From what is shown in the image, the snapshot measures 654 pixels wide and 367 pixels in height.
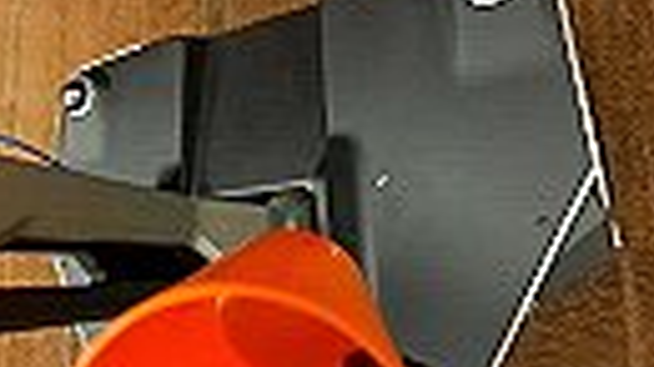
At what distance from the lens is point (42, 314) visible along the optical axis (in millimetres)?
265

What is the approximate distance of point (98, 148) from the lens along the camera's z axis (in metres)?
0.60

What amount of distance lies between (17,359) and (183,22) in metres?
0.87

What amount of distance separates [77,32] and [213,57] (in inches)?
24.72

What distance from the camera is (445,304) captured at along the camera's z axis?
0.41m

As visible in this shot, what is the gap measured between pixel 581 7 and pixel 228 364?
2.322ft

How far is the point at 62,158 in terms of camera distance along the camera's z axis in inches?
24.54

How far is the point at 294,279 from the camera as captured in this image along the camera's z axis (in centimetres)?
13.2

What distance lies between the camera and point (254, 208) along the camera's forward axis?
0.37 meters

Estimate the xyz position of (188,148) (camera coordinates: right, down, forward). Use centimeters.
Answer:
(-17.1, -4.4, 55.7)

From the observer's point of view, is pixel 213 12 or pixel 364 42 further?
pixel 213 12

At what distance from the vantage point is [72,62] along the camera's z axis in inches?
40.29

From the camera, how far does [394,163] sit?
1.462ft

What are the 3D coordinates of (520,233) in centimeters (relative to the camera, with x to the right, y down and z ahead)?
(16.6, 4.3, 39.8)

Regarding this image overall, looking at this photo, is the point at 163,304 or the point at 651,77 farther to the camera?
the point at 651,77

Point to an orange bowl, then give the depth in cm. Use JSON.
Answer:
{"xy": [243, 344], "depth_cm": 17.1}

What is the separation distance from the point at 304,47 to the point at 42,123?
817 millimetres

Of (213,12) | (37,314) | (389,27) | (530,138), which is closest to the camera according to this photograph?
(37,314)
